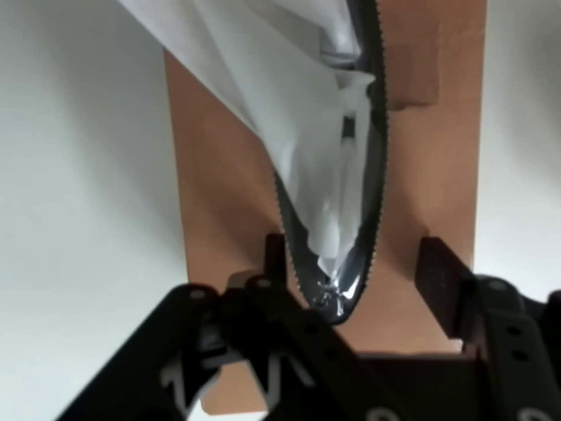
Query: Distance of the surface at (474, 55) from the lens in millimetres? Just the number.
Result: 150
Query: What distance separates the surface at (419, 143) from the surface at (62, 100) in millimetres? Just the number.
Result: 229
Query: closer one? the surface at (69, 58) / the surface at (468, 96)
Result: surface at (468, 96)
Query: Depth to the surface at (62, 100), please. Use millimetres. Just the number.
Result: 275
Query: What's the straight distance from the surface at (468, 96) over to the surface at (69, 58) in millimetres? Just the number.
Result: 237
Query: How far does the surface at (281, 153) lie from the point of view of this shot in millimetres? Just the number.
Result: 136
